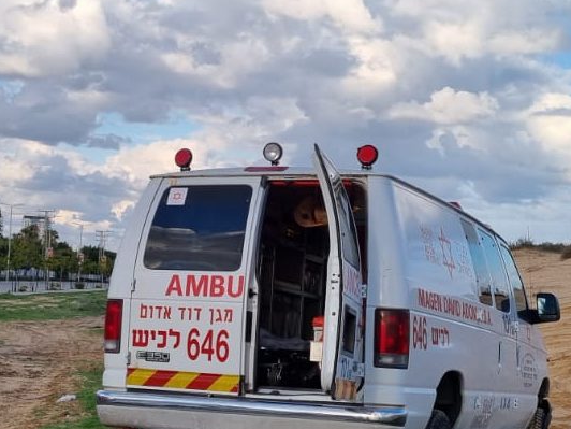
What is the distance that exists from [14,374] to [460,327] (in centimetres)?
1566

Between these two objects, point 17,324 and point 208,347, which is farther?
point 17,324

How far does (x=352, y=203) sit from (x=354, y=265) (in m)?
0.64

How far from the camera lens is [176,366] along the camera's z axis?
24.5 ft

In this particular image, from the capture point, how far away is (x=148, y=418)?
7.42 meters

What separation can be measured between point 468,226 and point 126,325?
3.10 m

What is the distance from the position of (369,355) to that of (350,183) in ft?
4.00

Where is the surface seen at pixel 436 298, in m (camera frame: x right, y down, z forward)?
(1.04, 0.58, 7.83)

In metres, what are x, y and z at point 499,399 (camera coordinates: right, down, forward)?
(1.73, 1.49, 9.18)

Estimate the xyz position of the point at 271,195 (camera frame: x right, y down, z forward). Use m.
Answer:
(-0.10, -0.13, 8.05)

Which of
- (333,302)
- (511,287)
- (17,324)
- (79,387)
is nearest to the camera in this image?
(333,302)

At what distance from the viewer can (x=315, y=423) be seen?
23.1 feet

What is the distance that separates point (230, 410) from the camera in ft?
23.6

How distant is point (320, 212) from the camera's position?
8193mm

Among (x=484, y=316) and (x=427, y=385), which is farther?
(x=484, y=316)

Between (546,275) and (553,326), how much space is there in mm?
17097

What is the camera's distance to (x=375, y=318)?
23.6 ft

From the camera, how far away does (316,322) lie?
299 inches

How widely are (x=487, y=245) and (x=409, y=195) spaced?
209cm

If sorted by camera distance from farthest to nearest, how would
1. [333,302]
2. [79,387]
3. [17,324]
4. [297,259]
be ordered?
[17,324] → [79,387] → [297,259] → [333,302]

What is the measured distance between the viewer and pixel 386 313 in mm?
7185

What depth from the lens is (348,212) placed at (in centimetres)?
735

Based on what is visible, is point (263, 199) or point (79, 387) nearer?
point (263, 199)
